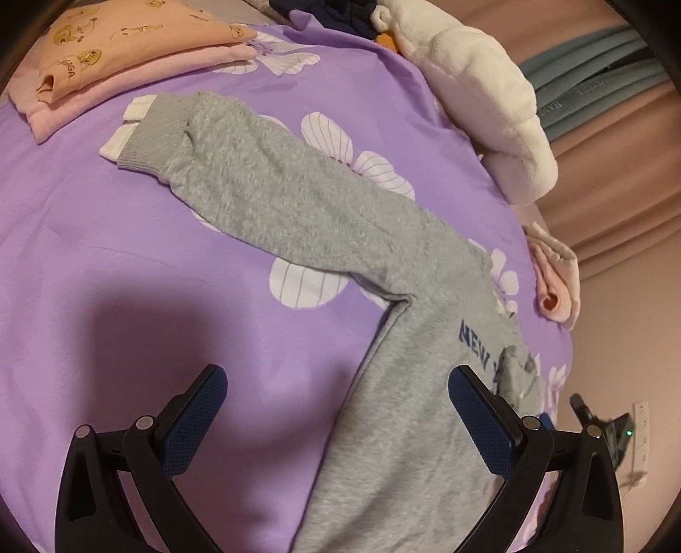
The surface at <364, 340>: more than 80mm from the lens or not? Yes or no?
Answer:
yes
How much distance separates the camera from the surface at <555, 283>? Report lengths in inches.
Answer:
The surface at <555, 283> sits about 19.5in away.
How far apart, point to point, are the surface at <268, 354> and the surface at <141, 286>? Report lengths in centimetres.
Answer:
Around 8.0cm.
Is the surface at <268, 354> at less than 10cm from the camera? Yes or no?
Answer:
no
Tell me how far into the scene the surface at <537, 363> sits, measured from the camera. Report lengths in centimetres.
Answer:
51.6cm.
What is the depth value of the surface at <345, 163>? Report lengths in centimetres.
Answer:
Its depth is about 25.9cm.
